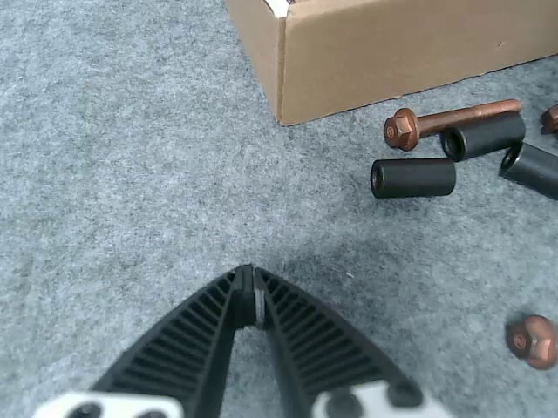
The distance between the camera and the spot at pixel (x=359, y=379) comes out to 7.9 cm.
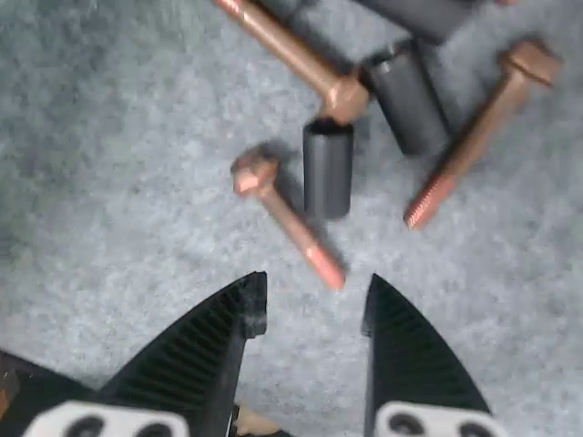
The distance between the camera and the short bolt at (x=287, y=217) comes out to 16.3 cm.
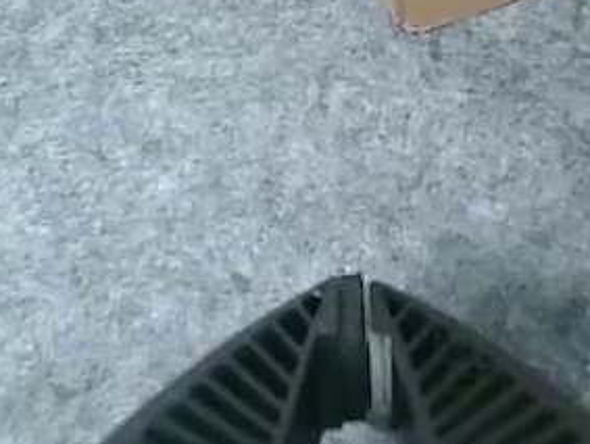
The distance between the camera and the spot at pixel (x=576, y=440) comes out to 9.3 cm.
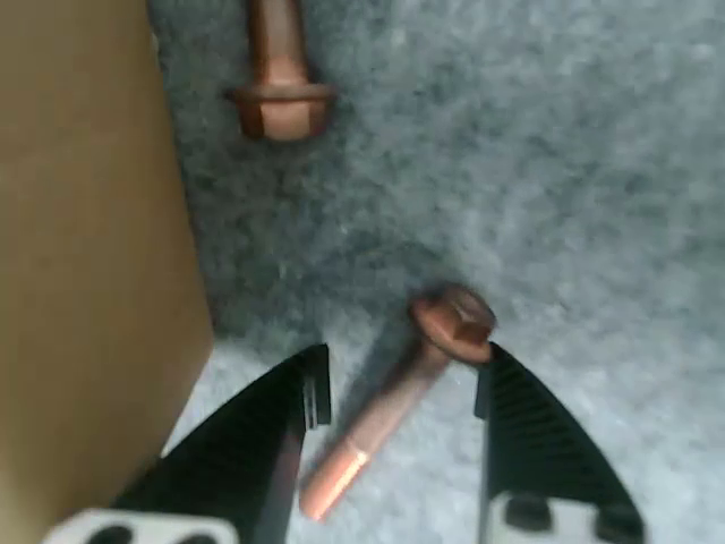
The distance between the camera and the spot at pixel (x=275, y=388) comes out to 10.7 cm.
